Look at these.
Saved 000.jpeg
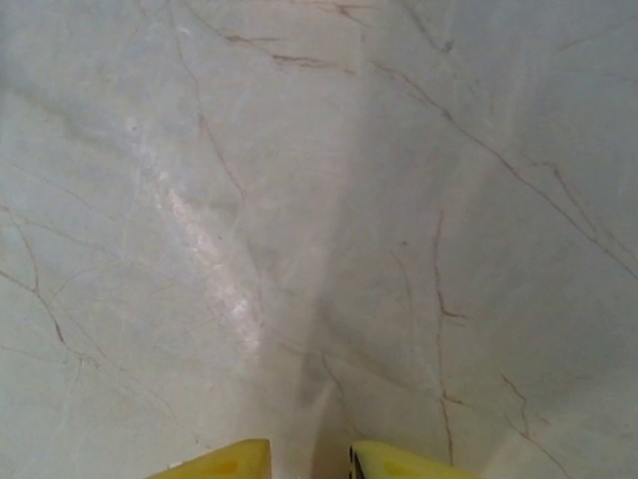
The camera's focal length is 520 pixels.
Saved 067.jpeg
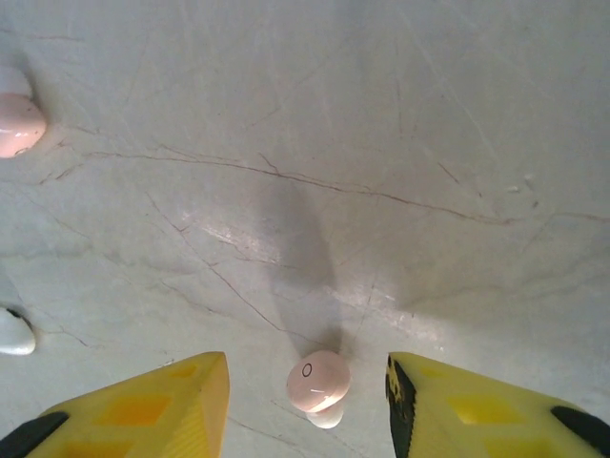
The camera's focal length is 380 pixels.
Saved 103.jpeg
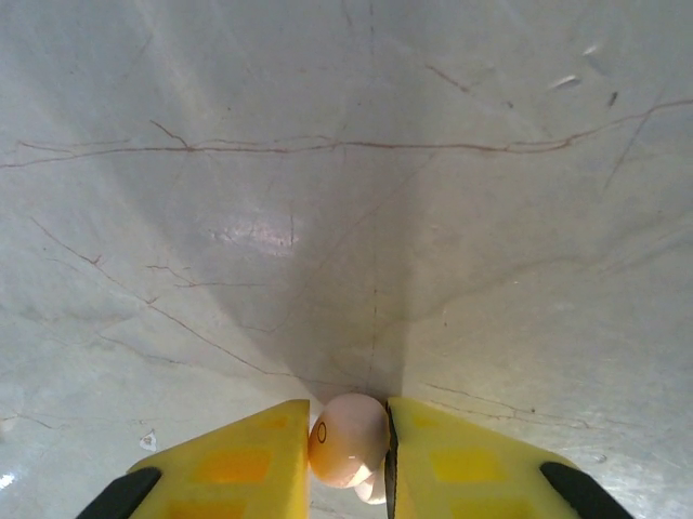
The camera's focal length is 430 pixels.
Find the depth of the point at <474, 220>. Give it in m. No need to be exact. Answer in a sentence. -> The point at <474, 220> has a depth from the camera of 0.07 m.
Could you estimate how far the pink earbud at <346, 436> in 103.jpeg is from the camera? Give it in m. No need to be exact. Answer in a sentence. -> Seen from the camera, the pink earbud at <346, 436> in 103.jpeg lies at a depth of 0.08 m.
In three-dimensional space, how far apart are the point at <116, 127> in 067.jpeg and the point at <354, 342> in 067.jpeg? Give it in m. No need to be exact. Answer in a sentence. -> The 3D distance between the point at <116, 127> in 067.jpeg and the point at <354, 342> in 067.jpeg comes to 0.10 m.
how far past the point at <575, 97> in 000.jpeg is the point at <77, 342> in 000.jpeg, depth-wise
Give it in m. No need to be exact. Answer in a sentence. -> The depth of the point at <77, 342> in 000.jpeg exceeds that of the point at <575, 97> in 000.jpeg by 0.03 m.
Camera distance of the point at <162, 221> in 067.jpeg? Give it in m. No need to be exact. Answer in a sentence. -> The point at <162, 221> in 067.jpeg is at a depth of 0.12 m.
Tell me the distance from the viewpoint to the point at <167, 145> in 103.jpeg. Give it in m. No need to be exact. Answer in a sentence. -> The point at <167, 145> in 103.jpeg lies at roughly 0.07 m from the camera.
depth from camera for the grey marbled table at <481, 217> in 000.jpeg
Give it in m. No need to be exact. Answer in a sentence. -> The camera is separated from the grey marbled table at <481, 217> in 000.jpeg by 0.08 m.
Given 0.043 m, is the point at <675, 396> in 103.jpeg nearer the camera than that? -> No
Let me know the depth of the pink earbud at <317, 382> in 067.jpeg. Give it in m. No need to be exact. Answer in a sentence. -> The camera sees the pink earbud at <317, 382> in 067.jpeg at a depth of 0.12 m.
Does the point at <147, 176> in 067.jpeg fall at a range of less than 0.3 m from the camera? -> Yes
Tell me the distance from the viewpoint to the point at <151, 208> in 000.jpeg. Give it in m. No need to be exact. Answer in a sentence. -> Relative to the camera, the point at <151, 208> in 000.jpeg sits at a depth of 0.09 m.
